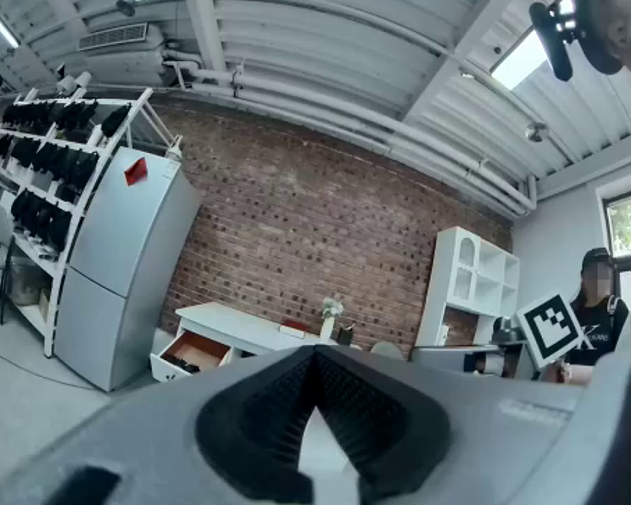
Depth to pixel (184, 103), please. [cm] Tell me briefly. Relative to the camera, pixel (184, 103) sits at a depth of 173.6 centimetres.
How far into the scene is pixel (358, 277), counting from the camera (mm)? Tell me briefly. Along the camera's viewing axis, pixel (358, 277) is 1750 millimetres out.
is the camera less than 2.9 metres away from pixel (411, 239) yes
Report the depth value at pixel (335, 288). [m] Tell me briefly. The z-distance from the camera to pixel (335, 288) is 1.710 metres.
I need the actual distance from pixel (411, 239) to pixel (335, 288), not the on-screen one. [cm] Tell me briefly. Pixel (335, 288) lies at a distance from pixel (411, 239) of about 85.8 centimetres.
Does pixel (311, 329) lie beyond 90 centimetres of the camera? yes
